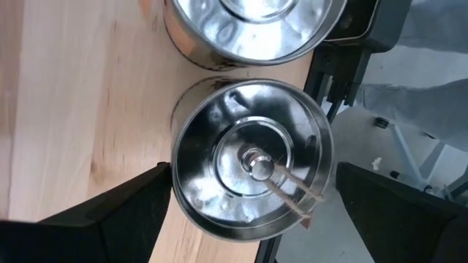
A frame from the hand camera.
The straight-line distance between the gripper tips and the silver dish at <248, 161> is 0.4 inches.
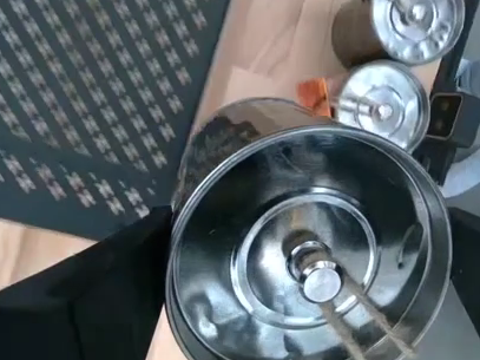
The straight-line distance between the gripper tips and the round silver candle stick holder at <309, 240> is 0.4 inches.
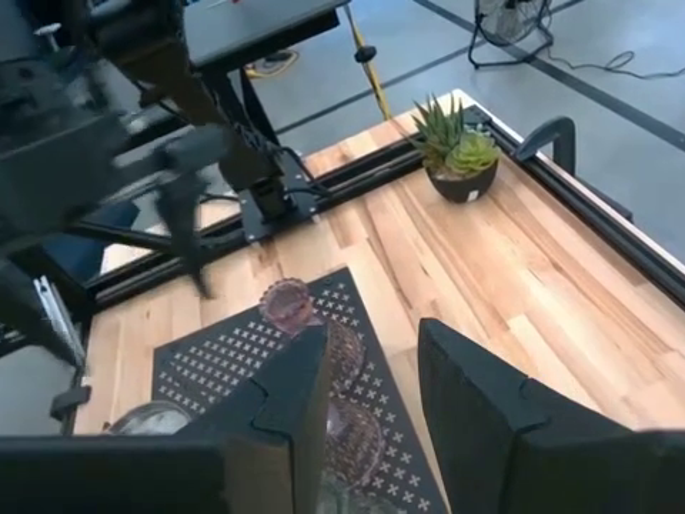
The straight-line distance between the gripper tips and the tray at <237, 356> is 13.7 inches.
